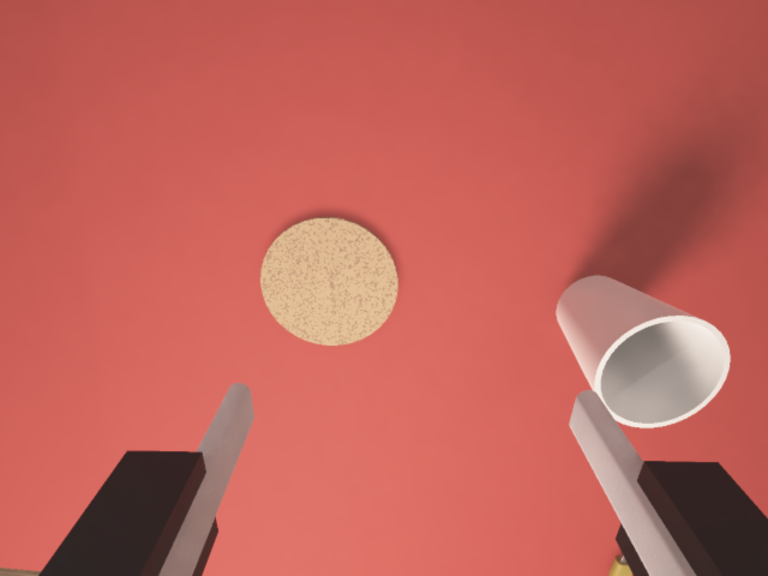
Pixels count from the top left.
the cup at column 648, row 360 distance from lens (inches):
11
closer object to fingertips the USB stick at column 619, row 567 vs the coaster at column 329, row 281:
coaster
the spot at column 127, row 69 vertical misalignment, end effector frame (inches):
4 up
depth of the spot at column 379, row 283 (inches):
12
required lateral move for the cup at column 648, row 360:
right
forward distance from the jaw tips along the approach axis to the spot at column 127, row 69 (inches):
7
